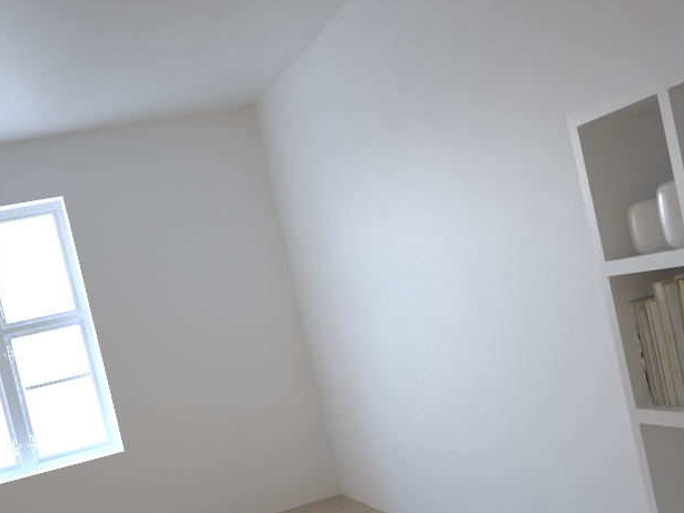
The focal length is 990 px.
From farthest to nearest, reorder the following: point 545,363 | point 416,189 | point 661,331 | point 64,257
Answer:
1. point 64,257
2. point 416,189
3. point 545,363
4. point 661,331

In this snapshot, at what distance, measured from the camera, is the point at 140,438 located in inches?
258

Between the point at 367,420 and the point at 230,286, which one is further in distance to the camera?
the point at 230,286

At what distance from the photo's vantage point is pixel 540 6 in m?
3.34

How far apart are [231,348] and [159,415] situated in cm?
65

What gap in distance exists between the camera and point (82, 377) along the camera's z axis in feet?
22.1

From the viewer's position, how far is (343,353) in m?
6.19

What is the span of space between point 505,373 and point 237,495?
3161mm

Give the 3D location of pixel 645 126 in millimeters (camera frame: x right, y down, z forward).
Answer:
(833, -358, 2704)

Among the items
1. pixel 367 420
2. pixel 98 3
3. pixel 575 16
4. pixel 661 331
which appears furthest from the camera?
pixel 367 420

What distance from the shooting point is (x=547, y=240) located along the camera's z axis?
3.58 metres

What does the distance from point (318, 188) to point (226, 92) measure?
37.1 inches

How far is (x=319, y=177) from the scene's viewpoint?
5.94 m

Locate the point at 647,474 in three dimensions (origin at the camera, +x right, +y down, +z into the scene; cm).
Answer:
(83, 59, 262)

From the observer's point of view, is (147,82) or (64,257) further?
(64,257)

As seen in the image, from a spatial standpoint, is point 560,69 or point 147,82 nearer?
point 560,69

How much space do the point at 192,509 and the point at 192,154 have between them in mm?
2402

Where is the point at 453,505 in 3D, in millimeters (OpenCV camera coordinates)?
(571, 1275, 4952)

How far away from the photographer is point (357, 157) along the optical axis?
527 centimetres

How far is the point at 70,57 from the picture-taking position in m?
4.89

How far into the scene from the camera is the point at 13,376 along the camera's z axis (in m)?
6.55

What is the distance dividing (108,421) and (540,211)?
4.07 m

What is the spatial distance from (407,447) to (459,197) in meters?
1.81
